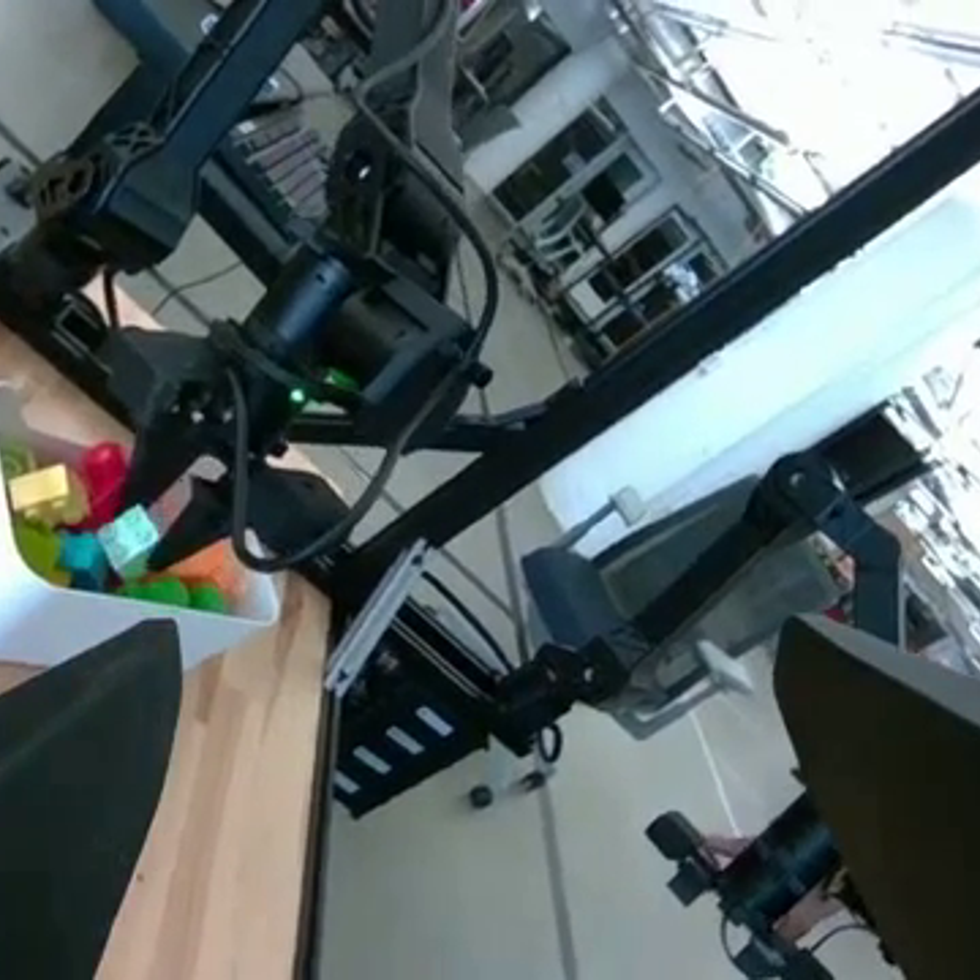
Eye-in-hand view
To bring the white tray at (20, 622) to the middle of the view, should the image content be dragged right or left? right
From the camera's view, to sweep the small teal plastic brick at (129, 534) away from the gripper, do you sweep to the left? yes
Moving the white tray at (20, 622) away from the photo's centre by pushing: which side is the pusher on, right or left? right
